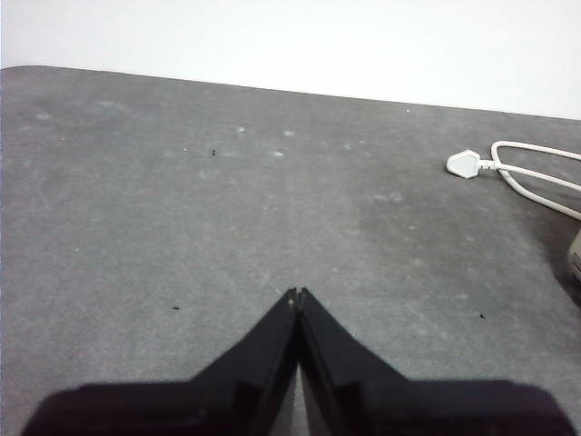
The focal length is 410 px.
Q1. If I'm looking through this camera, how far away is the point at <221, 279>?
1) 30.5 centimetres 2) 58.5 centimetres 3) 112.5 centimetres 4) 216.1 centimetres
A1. 1) 30.5 centimetres

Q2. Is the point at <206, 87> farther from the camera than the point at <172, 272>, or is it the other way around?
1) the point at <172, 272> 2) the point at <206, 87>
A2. 2) the point at <206, 87>

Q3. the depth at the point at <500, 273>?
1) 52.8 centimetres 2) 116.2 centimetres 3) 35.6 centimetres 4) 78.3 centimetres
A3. 3) 35.6 centimetres

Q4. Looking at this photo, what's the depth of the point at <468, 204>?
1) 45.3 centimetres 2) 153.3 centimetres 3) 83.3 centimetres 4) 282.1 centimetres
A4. 1) 45.3 centimetres

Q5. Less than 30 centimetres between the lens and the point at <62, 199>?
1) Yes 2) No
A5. 2) No

